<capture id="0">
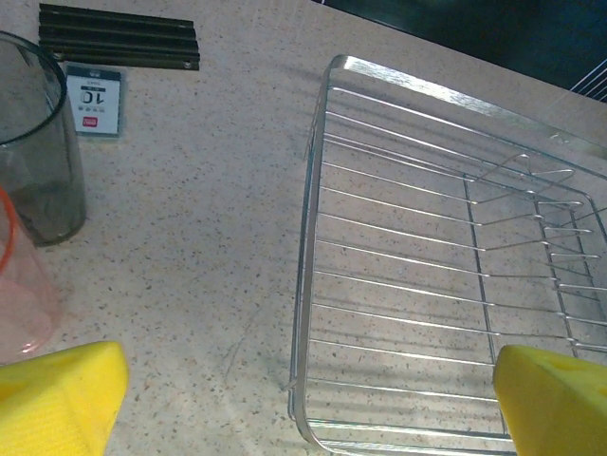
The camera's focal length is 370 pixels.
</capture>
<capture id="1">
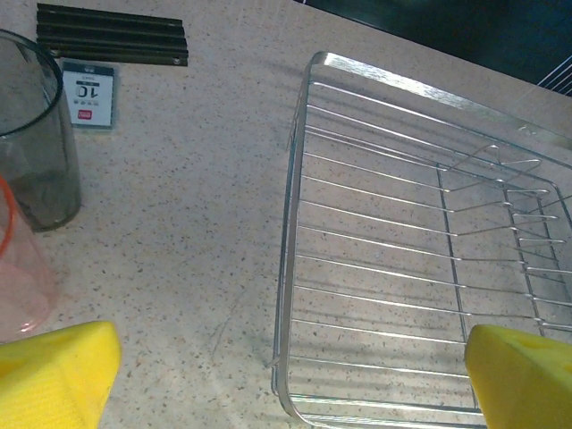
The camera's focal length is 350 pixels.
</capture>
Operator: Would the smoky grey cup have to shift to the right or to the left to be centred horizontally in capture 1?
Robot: right
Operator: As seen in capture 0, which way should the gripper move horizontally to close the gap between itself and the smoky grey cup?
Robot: left
